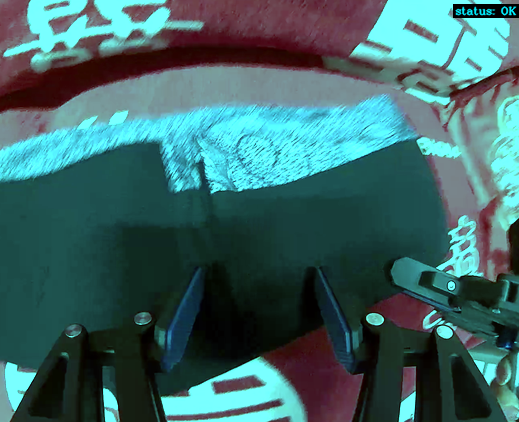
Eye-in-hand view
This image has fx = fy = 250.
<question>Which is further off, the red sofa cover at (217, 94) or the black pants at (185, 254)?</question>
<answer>The red sofa cover.</answer>
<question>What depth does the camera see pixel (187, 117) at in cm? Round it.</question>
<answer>Roughly 20 centimetres.</answer>
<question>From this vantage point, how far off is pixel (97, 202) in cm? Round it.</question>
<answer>Roughly 16 centimetres.</answer>
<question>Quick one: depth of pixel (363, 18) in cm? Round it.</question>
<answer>Roughly 19 centimetres.</answer>
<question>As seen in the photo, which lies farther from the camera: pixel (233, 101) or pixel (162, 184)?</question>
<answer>Pixel (233, 101).</answer>
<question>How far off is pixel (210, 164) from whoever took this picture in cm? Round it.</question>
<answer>Roughly 18 centimetres.</answer>
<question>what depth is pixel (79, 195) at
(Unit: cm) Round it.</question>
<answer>Roughly 16 centimetres.</answer>
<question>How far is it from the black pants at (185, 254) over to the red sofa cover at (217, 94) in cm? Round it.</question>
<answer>Roughly 16 centimetres.</answer>
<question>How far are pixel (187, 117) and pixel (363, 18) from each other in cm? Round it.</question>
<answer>Roughly 22 centimetres.</answer>
